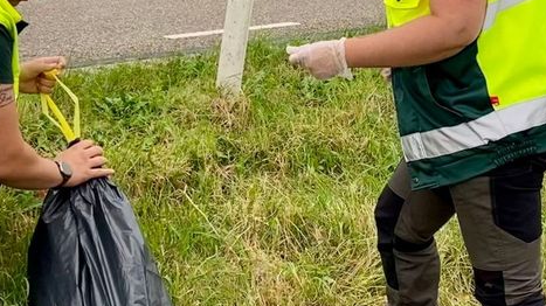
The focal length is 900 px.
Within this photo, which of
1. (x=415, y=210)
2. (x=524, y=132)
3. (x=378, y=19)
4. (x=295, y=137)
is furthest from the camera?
(x=378, y=19)

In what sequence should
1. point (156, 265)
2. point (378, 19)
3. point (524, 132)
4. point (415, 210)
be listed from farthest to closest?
point (378, 19)
point (156, 265)
point (415, 210)
point (524, 132)

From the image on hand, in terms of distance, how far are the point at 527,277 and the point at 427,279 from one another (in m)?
0.54

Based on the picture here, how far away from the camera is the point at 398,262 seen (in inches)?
101

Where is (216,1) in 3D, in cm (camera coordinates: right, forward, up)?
(-57, 925, 155)

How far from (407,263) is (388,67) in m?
0.73

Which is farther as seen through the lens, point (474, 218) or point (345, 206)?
point (345, 206)

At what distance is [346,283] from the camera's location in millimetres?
3163

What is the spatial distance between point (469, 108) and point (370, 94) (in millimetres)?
2943

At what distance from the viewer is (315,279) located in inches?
124

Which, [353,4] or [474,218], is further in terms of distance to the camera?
[353,4]

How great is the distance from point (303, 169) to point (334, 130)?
37cm

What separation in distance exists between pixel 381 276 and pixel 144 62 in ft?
9.43

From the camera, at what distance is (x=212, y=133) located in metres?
4.26

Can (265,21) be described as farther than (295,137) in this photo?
Yes

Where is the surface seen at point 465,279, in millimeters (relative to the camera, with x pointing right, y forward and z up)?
(680, 3154, -447)

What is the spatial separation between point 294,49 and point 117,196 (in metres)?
1.08

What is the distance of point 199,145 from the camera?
13.6ft

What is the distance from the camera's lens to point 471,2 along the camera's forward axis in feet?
6.09

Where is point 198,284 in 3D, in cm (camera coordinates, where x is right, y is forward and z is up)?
(-25, 310, -44)

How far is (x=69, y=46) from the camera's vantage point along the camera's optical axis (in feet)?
22.1

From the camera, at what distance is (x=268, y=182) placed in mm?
3917

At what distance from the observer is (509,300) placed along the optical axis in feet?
6.84
